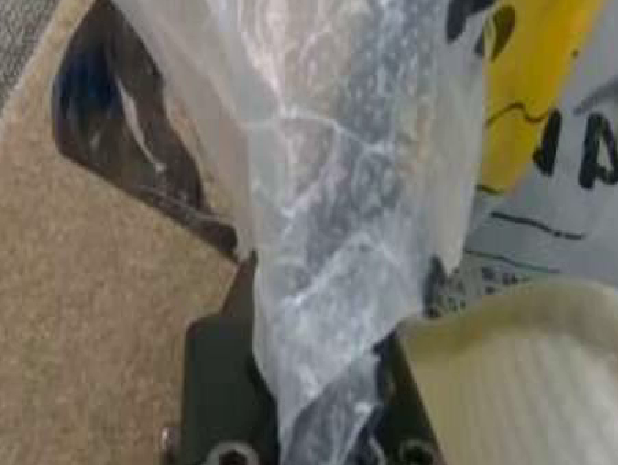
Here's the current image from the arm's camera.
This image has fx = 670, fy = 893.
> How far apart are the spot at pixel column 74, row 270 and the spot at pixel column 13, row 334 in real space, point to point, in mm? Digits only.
42
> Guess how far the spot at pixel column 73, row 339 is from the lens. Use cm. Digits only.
33.9
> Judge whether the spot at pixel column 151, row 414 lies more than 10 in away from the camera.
yep
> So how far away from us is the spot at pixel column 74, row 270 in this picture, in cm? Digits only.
35.4
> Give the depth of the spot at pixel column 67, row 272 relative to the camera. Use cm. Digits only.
35.3
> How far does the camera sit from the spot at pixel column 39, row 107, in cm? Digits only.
38.7
